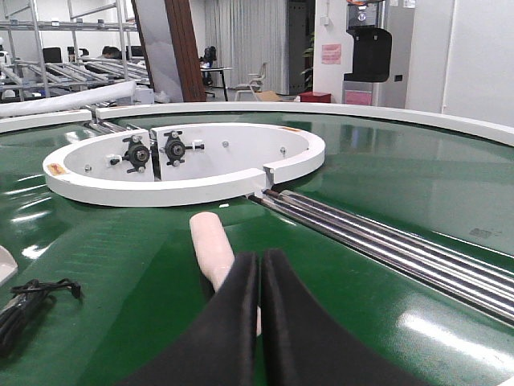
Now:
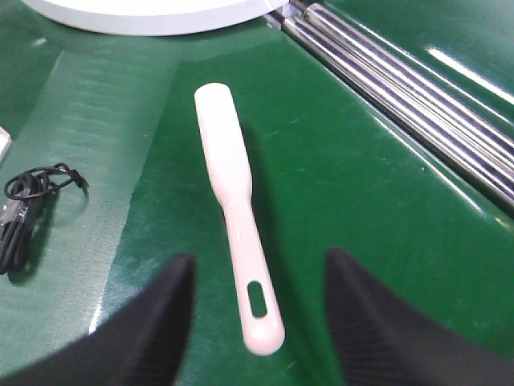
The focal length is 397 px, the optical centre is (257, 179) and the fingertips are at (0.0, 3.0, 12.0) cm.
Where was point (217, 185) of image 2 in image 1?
[203, 264]
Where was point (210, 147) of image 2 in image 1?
[199, 245]
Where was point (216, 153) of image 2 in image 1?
[204, 246]
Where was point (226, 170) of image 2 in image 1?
[213, 254]
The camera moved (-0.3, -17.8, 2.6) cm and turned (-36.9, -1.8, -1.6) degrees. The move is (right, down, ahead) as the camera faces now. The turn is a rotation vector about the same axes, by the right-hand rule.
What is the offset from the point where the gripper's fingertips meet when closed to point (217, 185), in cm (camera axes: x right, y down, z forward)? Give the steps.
In image 1: (203, 264)
Lens distortion: small
With the camera's turn undone = (203, 264) rotated by (36.9, 1.8, 1.6) degrees = (214, -6)
Disparity in y = -6 - 185 = -191 px
Pixels from centre = -6 - 179 = -185 px
Depth = (focal length * move down - pixels from centre * move ahead) / disparity = (397 * (-17.8) - (-185) * 2.6) / (-191) = (-7066.6 - (-481)) / (-191) = -6585.6 / (-191) = 34.5 cm
Right of the camera = (x - centre x) * depth / focal length = (217 - 257) * 34.5 / 397 = -3.5 cm
Down from the camera = (y - centre y) * depth / focal length = (185 - 179) * 34.5 / 397 = 0.5 cm
Offset = (right, down, depth) - fingertips = (-3.5, 0.5, 34.5) - (0.0, 3.0, 12.0) = (-3.5, -2.5, 22.5) cm
Between the fingers? no
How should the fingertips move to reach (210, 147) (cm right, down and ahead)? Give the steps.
In image 1: (199, 245)
Lens distortion: small
With the camera's turn undone = (199, 245) rotated by (36.9, 1.8, 1.6) degrees = (208, -29)
Disparity in y = -29 - 147 = -176 px
Pixels from centre = -29 - 179 = -208 px
Depth = (focal length * move down - pixels from centre * move ahead) / disparity = (397 * (-17.8) - (-208) * 2.6) / (-176) = (-7066.6 - (-540.8)) / (-176) = -6525.8 / (-176) = 37.1 cm
Right of the camera = (x - centre x) * depth / focal length = (210 - 257) * 37.1 / 397 = -4.4 cm
Down from the camera = (y - centre y) * depth / focal length = (147 - 179) * 37.1 / 397 = -3.0 cm
Offset = (right, down, depth) - fingertips = (-4.4, -3.0, 37.1) - (0.0, 3.0, 12.0) = (-4.4, -6.0, 25.1) cm
Between the fingers? no
